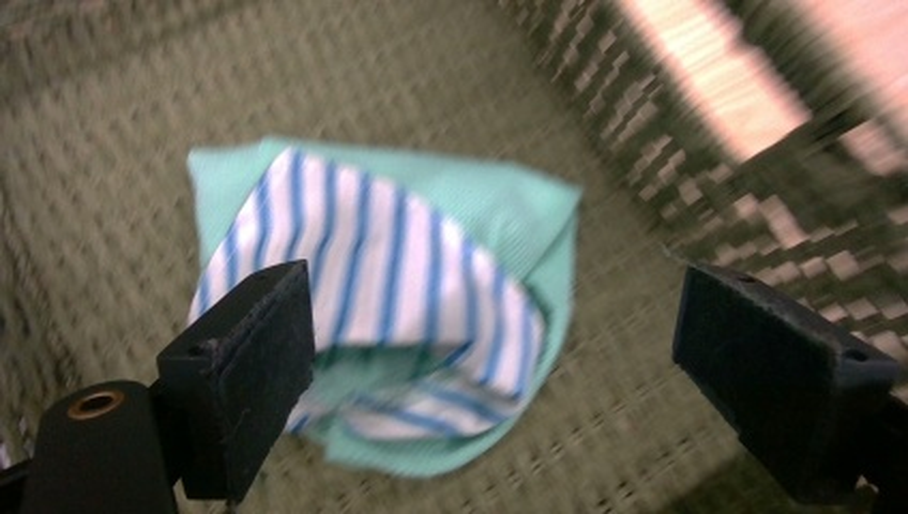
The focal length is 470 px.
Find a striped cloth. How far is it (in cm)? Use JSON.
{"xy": [414, 292], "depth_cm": 17.7}
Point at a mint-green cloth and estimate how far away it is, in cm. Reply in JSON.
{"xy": [512, 206], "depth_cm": 19.9}
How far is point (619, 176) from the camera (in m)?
0.219
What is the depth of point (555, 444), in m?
0.194
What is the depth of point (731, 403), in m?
0.082
